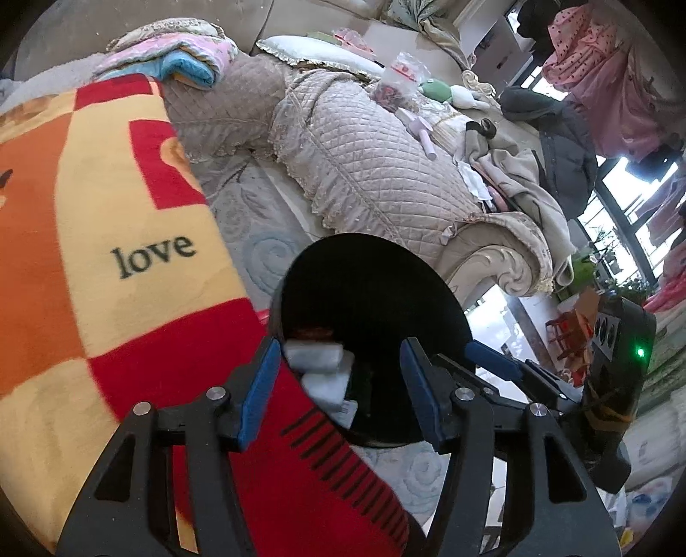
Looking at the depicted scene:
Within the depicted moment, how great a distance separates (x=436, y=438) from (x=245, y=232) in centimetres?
84.4

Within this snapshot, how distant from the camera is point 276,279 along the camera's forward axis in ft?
2.553

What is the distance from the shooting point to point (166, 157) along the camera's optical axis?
0.184 m

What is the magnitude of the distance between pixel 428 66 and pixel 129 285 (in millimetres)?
1633

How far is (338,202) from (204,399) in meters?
0.788

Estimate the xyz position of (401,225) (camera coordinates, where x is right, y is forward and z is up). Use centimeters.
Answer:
(16.0, 65.5, 14.1)

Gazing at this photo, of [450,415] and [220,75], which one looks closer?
[450,415]

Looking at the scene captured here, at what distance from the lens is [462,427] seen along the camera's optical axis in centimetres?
6.3

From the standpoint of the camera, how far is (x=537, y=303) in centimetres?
164.9

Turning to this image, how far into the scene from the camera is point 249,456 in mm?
103

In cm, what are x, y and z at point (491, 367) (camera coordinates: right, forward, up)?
(13.3, 19.4, -7.6)

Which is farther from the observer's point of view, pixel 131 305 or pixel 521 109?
pixel 521 109

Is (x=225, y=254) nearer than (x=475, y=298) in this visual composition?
Yes

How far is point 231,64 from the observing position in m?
0.646

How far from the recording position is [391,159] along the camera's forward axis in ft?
2.176

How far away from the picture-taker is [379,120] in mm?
738

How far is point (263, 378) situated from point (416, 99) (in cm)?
117.9

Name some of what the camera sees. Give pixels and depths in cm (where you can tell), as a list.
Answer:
- quilted beige sofa (365,163): 70.4 cm
- round black bin (374,274): 29.5 cm
- white eye-drop box (318,365)
